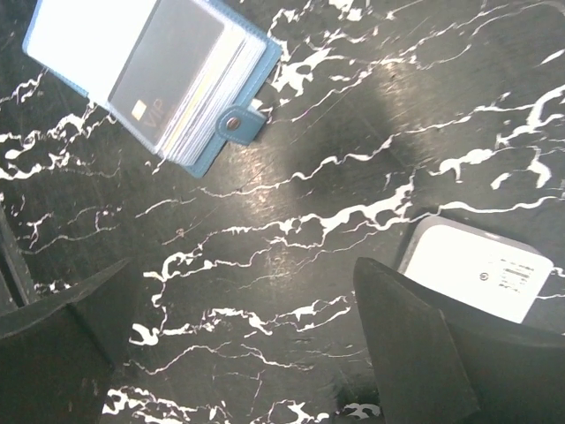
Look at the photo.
Not the pixel distance, the real one: how far is point (134, 182) from point (3, 94) in cm? Format: JSON
Answer:
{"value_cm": 13.3}
For this image, determine the depth of point (223, 114). Measure in cm. Format: JSON
Answer:
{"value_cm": 23.2}
Estimate the distance that separates point (370, 153) and point (223, 114). Measure in cm. Format: JSON
Answer:
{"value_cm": 9.4}
How much farther from the viewer is point (134, 182) than point (180, 81) in cm? Format: JSON
Answer:
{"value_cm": 5.4}
Is point (380, 236) at less than 10 cm from the camera? Format: JSON
Answer:
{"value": false}
How far is it from point (403, 202) over to point (180, 81) in cm? Format: JSON
Answer:
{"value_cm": 15.8}
